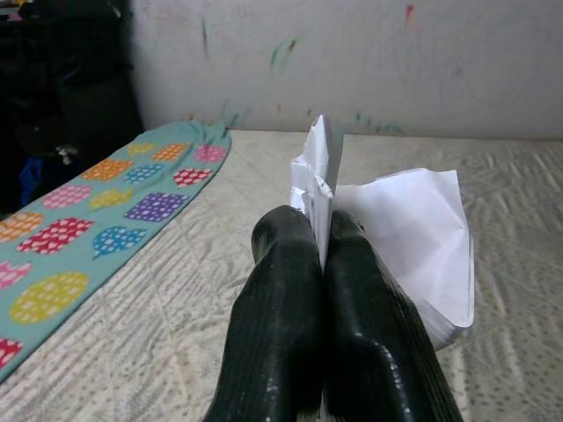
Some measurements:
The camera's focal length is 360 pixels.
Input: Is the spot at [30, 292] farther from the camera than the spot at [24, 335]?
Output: Yep
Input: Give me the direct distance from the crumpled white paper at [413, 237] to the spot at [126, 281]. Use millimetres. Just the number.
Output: 742
